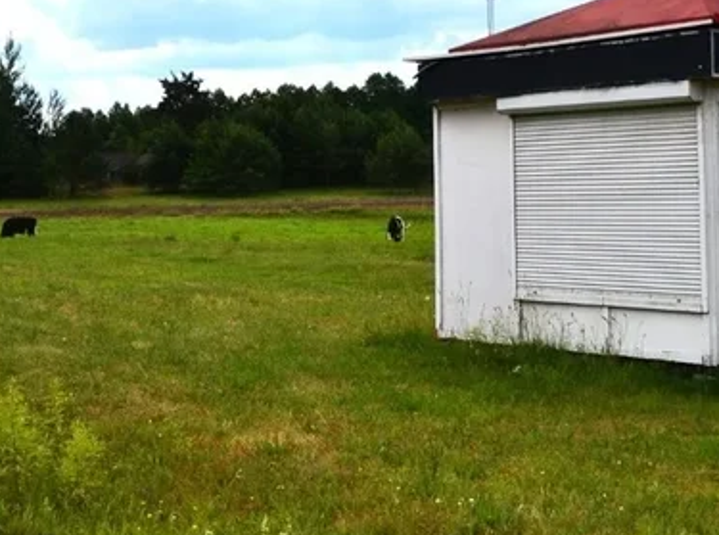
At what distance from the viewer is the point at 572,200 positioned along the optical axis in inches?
491

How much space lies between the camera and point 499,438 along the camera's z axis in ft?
30.5

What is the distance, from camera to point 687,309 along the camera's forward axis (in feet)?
37.7

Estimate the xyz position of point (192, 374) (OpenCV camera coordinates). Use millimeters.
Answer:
(-1493, 955, 11845)

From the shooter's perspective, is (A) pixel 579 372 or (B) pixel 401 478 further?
(A) pixel 579 372

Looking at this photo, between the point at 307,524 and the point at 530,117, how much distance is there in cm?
691

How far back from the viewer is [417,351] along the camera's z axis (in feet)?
44.3

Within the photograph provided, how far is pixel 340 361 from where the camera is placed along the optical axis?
12.9 meters

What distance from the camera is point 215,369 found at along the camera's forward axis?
12.2m

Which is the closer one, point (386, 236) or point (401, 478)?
point (401, 478)

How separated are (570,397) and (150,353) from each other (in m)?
4.38

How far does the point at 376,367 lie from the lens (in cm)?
1255

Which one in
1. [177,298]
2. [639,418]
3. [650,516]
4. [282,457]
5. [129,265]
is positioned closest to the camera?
[650,516]

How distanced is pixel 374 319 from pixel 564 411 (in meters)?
6.32

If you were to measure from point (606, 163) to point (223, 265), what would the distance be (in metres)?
16.2

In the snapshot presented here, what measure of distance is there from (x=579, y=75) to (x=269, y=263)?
1653 centimetres

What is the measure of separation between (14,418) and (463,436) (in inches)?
121

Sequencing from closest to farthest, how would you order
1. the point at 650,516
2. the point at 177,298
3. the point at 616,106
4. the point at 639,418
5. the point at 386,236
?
the point at 650,516, the point at 639,418, the point at 616,106, the point at 177,298, the point at 386,236

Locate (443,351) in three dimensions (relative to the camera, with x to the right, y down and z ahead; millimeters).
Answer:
(851, 845, 13386)

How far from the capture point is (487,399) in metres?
10.9

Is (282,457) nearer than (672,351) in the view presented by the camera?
Yes

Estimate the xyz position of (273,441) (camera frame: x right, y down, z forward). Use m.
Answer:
(-0.58, 1.16, 8.93)

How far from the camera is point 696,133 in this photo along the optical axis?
37.3ft
